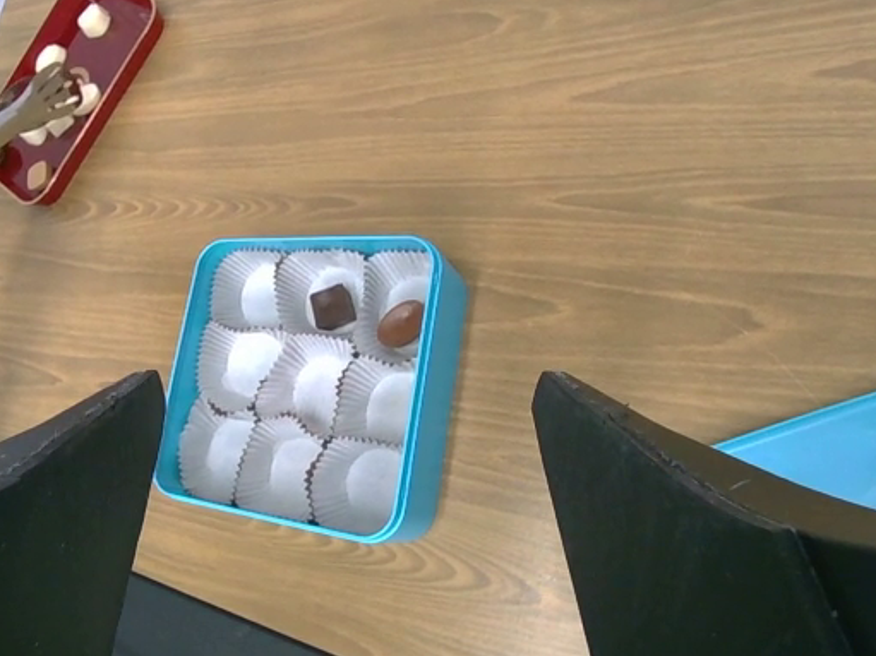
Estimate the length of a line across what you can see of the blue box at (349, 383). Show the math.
True size ≈ 20.0 cm
Edges: (174, 356), (452, 400)
Size in the image = √((452 - 174)² + (400 - 356)²) = 281 px
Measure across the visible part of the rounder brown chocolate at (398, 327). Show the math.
True size ≈ 3.1 cm
Edges: (395, 349), (403, 301)
Size in the image = √((403 - 395)² + (349 - 301)²) = 49 px
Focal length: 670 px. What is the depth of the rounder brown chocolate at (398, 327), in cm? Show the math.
Depth = focal length × true size / size in the image = 670 × 3.1 / 49 = 42.4 cm
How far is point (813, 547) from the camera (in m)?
0.063
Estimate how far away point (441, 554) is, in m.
0.414
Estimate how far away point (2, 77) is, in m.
0.773
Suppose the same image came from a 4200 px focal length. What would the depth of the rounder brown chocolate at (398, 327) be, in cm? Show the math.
Depth = focal length × true size / size in the image = 4200 × 3.1 / 49 = 265.7 cm
